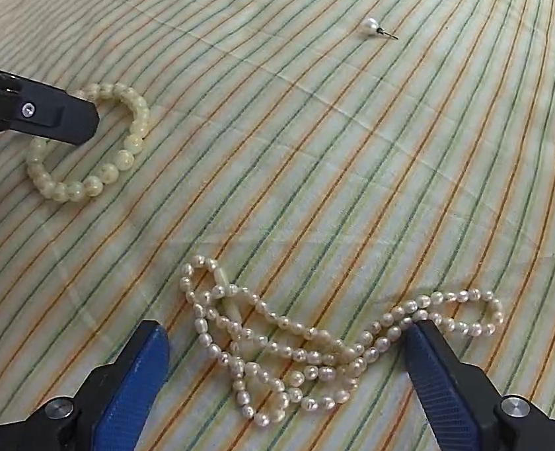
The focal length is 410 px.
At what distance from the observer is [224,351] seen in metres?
0.111

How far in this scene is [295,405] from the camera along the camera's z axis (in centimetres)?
10.4

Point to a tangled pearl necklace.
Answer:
[295, 348]

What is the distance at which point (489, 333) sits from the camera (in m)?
0.110

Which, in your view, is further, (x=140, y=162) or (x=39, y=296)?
(x=140, y=162)

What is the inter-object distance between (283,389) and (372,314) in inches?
1.32

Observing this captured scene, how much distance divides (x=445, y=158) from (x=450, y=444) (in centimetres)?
9.9

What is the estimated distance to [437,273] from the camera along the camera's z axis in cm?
11.9

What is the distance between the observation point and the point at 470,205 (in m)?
0.129

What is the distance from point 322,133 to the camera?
14.4 centimetres

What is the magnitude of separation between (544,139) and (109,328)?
180 mm

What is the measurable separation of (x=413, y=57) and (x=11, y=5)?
10.13 inches

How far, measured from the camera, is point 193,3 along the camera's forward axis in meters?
0.186

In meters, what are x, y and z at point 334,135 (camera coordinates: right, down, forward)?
(0.020, -0.032, 0.143)

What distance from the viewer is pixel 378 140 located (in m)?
0.142

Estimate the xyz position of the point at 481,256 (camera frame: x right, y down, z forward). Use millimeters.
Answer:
(66, 10, 121)

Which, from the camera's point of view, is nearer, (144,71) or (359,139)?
(359,139)

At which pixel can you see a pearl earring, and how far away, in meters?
(372, 28), 0.168 meters

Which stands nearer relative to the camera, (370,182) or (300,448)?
(300,448)
